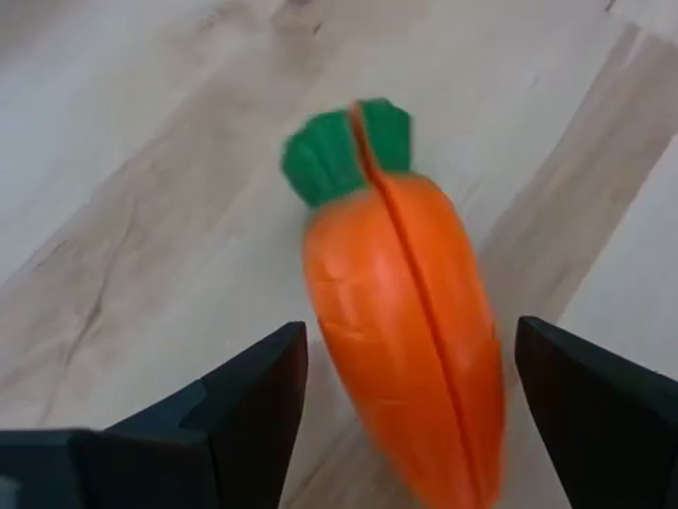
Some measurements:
Depth estimate for the carrot at [398, 319], please.
A. 84 millimetres B. 60 millimetres C. 42 millimetres
A. 84 millimetres
From where this photo was taken, how far away is pixel [289, 73]?
A. 108 millimetres B. 153 millimetres
B. 153 millimetres
Identify whichever of pixel [128, 147] and pixel [302, 491] lies farther from the camera.
A. pixel [128, 147] B. pixel [302, 491]
A. pixel [128, 147]
